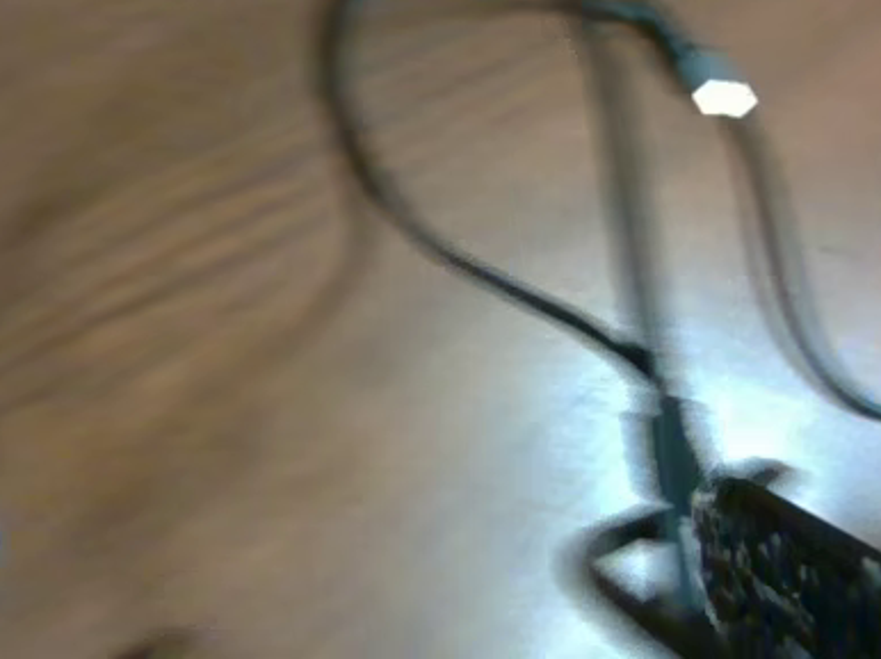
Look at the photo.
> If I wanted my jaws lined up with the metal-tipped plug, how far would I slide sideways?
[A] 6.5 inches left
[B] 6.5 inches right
[B] 6.5 inches right
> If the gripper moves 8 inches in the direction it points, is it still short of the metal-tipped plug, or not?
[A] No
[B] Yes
[B] Yes
